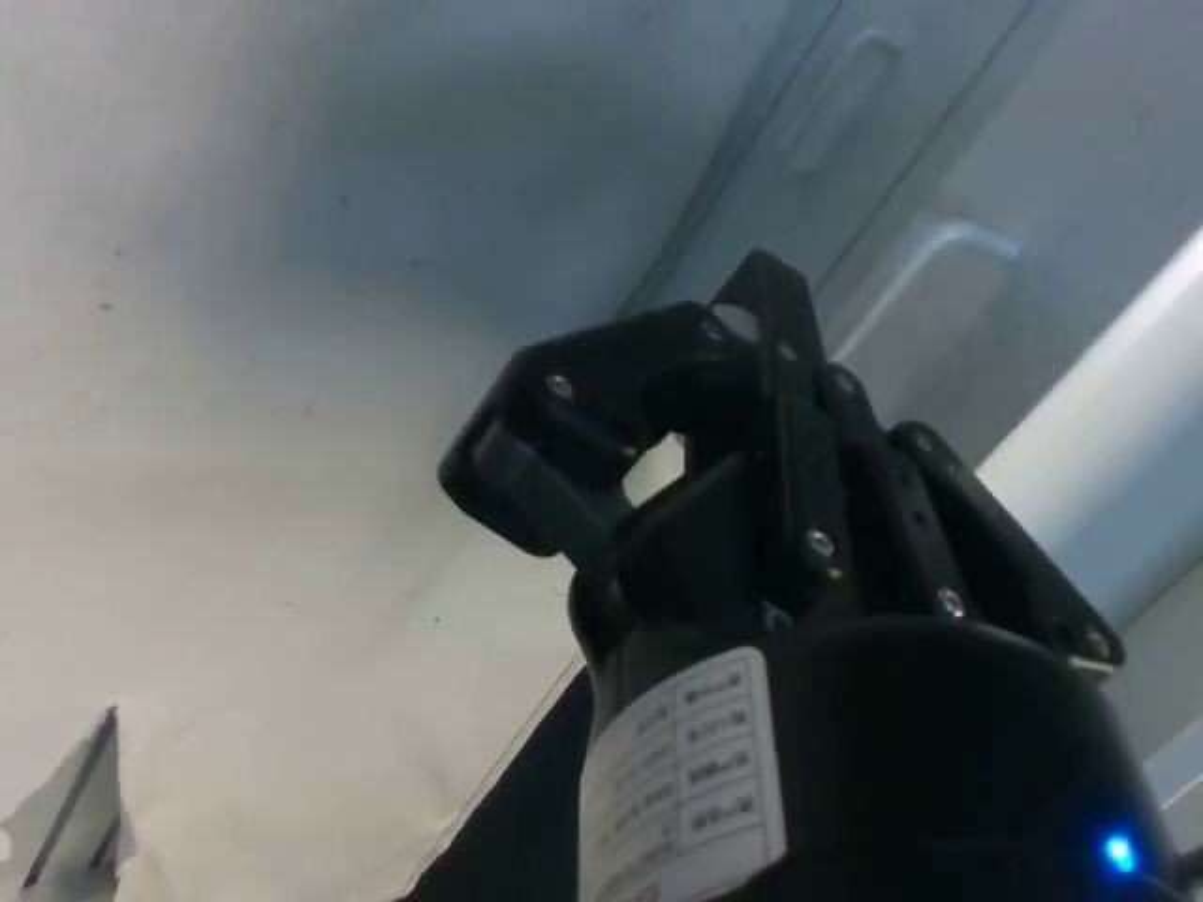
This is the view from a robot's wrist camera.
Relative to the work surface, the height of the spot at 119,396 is 0 mm.
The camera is 335 mm above the work surface.
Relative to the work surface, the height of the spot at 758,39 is 0 mm.
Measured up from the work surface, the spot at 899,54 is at 56 mm.
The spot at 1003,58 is 97 mm above the work surface.
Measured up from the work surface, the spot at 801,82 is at 29 mm.
